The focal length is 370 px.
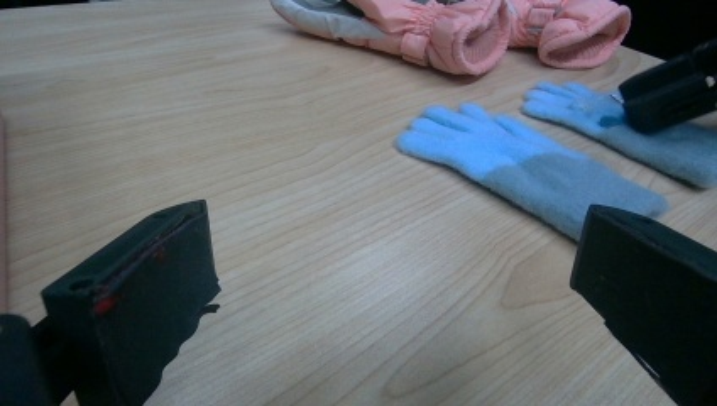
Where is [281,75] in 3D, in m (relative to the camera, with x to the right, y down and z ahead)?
(-0.059, -0.099, 0.282)

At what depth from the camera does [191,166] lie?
0.194m

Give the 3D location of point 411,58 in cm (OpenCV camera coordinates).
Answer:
(4.3, -11.8, 29.9)

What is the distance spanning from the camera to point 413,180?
0.199 metres

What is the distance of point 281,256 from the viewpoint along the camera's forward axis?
0.509ft

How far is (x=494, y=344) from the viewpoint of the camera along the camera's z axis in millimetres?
132

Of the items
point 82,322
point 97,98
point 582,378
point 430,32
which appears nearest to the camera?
point 82,322

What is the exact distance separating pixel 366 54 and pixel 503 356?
0.886 ft

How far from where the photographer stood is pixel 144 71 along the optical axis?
0.894ft

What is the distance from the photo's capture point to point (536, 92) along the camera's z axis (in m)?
0.277

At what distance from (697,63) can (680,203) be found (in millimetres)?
86

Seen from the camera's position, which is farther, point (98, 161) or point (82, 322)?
point (98, 161)

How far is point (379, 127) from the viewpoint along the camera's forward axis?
23.5 centimetres

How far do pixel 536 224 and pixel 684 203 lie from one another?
9.2 centimetres

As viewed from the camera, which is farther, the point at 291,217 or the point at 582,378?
the point at 291,217

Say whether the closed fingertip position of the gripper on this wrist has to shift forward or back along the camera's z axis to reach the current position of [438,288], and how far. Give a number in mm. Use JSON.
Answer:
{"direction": "forward", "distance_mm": 35}

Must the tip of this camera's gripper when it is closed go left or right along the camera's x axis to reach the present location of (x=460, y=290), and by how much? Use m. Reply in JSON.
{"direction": "right", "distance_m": 0.032}

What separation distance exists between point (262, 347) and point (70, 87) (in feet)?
0.793

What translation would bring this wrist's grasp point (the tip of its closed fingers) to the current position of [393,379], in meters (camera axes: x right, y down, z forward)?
(0.002, 0.051, 0.007)

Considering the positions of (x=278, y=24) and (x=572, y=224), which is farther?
(x=278, y=24)

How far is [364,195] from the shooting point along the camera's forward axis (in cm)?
18.7

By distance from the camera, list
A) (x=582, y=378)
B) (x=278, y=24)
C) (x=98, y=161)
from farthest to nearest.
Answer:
1. (x=278, y=24)
2. (x=98, y=161)
3. (x=582, y=378)

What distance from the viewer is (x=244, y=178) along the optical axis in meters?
0.190

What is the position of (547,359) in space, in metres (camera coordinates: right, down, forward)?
(0.067, 0.055, 0.129)

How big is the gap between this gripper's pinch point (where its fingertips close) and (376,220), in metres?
0.060

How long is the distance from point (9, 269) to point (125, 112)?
0.122 meters

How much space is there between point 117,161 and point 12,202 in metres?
0.046
